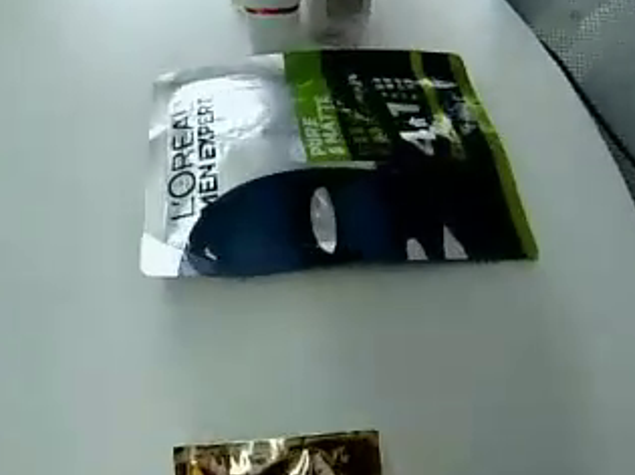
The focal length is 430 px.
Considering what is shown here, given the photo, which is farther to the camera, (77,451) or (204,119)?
(204,119)

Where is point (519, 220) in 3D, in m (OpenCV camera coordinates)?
(0.088, -0.011, 0.174)

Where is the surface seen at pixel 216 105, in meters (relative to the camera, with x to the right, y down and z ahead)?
(-0.043, -0.061, 0.183)

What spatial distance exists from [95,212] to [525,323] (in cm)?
17.9

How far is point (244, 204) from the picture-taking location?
0.518ft

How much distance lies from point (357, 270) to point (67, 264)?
4.47 inches

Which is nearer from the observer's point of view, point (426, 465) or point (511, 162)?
point (426, 465)

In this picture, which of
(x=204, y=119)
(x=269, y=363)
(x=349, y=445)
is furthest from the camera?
(x=204, y=119)

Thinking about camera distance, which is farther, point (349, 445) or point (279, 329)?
point (279, 329)

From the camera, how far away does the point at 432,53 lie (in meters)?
0.211

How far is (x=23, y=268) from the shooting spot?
0.147m

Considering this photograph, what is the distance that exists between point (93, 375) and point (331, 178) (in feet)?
0.379

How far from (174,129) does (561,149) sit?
19.2 cm

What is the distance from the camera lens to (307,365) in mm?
139

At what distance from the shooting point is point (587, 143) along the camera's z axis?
207 mm

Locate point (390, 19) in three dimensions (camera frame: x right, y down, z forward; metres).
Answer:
(0.047, -0.135, 0.234)

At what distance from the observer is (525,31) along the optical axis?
25.3cm

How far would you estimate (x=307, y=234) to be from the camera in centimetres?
15.5

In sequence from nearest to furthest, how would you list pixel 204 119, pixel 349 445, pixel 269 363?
pixel 349 445 → pixel 269 363 → pixel 204 119

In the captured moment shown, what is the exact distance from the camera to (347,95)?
0.630ft

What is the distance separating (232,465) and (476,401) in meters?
0.088

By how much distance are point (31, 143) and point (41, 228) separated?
0.056m

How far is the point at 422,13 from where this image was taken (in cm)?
24.2
